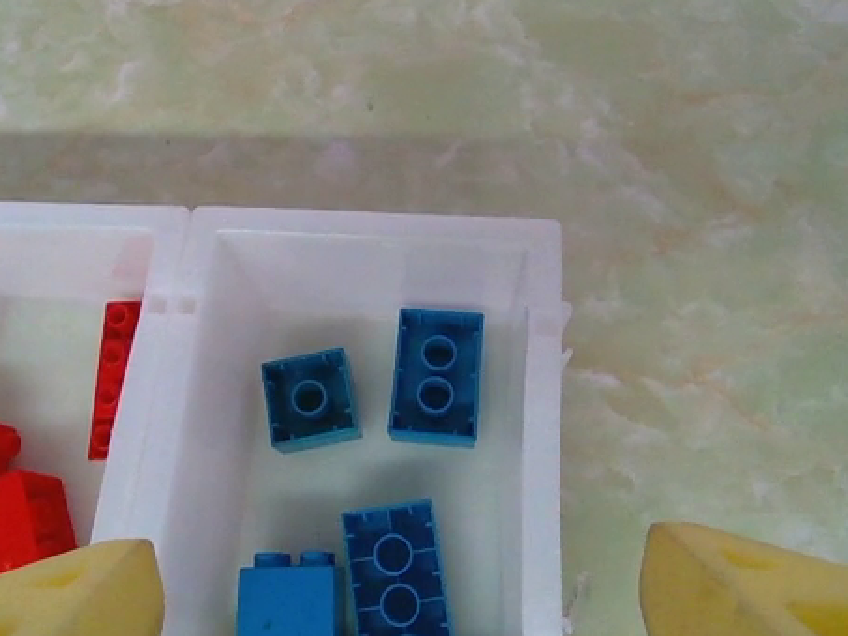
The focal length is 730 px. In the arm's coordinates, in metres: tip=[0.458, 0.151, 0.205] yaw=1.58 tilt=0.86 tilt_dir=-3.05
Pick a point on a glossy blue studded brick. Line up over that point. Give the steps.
Glossy blue studded brick: at (440, 343)
Where the gripper would land: (450, 588)
Gap right in the picture ≈ 0.002 m
Gap up in the picture ≈ 0.085 m
Picture right, in the arm's axes = (cos(yaw), sin(yaw)) = (cos(1.58), sin(1.58)) = (-0.009, 1.000)
Picture up, in the arm's axes = (-sin(yaw), cos(yaw)) = (-1.000, -0.009)
Move = gap right × picture right + gap up × picture up = 0.002 × (-0.009, 1.000) + 0.085 × (-1.000, -0.009) = (-0.085, 0.001) m
Goal = tip + move = (0.458, 0.151) + (-0.085, 0.001) = (0.373, 0.152) m
Distance to move = √((-0.085)² + 0.001²) = 0.085 m
Lined up before the move (within 0.02 m)? 0.085 ≥ 0.02, so no
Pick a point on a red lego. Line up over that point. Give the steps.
Red lego: at (120, 311)
Where the gripper would land: (450, 588)
Gap right in the picture ≈ -0.126 m
Gap up in the picture ≈ 0.105 m
Picture right, in the arm's axes = (cos(yaw), sin(yaw)) = (cos(1.58), sin(1.58)) = (-0.009, 1.000)
Picture up, in the arm's axes = (-sin(yaw), cos(yaw)) = (-1.000, -0.009)
Move = gap right × picture right + gap up × picture up = -0.126 × (-0.009, 1.000) + 0.105 × (-1.000, -0.009) = (-0.104, -0.127) m
Goal = tip + move = (0.458, 0.151) + (-0.104, -0.127) = (0.354, 0.024) m
Distance to move = √((-0.104)² + (-0.127)²) = 0.164 m
Lined up before the move (within 0.02 m)? 0.164 ≥ 0.02, so no
